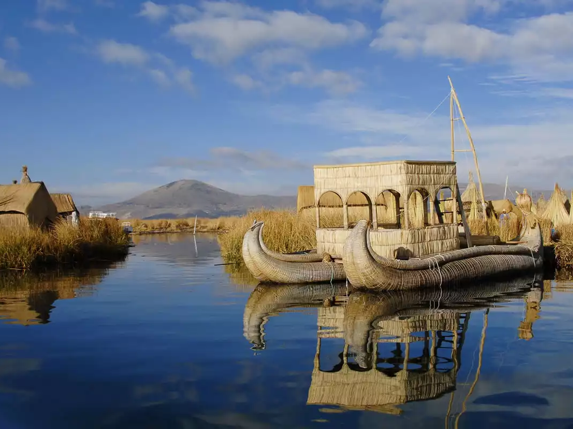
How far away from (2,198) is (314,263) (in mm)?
13192

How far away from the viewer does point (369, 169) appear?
13258 millimetres

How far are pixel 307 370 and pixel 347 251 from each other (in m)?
4.85

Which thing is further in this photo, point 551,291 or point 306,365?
point 551,291

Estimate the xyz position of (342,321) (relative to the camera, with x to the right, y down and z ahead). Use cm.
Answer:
(78, 148, 919)

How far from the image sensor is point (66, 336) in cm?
869

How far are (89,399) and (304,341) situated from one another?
2819mm

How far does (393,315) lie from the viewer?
31.4 feet

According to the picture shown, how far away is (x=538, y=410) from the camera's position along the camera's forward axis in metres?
5.12

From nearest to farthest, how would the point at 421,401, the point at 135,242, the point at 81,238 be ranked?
the point at 421,401 → the point at 81,238 → the point at 135,242

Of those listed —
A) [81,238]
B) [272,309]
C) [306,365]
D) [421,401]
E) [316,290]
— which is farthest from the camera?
[81,238]

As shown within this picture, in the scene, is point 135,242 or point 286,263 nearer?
point 286,263

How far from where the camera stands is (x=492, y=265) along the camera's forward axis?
13271 mm

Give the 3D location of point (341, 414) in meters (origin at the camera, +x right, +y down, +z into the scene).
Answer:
(0.43, 1.57, 5.19)

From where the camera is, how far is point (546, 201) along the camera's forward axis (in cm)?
3203

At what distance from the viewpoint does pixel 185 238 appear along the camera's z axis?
3655cm

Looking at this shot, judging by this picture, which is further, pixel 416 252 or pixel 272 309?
pixel 416 252

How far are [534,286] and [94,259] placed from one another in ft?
46.1

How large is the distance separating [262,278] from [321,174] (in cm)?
248

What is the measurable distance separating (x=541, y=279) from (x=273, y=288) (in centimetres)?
589

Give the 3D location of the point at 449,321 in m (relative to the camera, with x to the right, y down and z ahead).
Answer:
(2.23, 1.46, 8.95)

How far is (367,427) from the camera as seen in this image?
485cm

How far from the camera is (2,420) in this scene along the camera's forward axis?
5.39 metres
